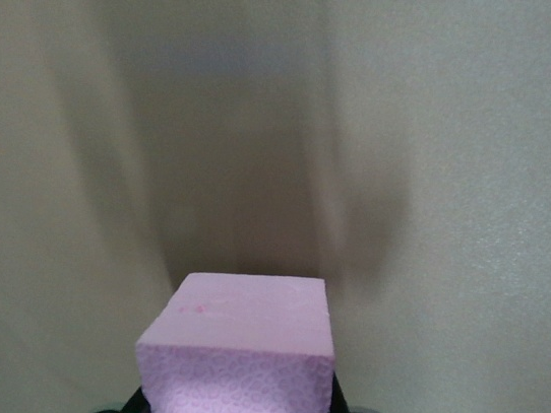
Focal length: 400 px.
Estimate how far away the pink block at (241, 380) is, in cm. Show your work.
Real span ≈ 5.8 cm
Opposite edges: (141, 380), (330, 380)
Span in pixels = 330 - 141 = 189 px
Distance = focal length * real span / span in pixels = 400 * 5.8 / 189 = 12.3 cm
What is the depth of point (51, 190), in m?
0.20
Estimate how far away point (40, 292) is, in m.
0.23
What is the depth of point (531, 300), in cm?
15.4
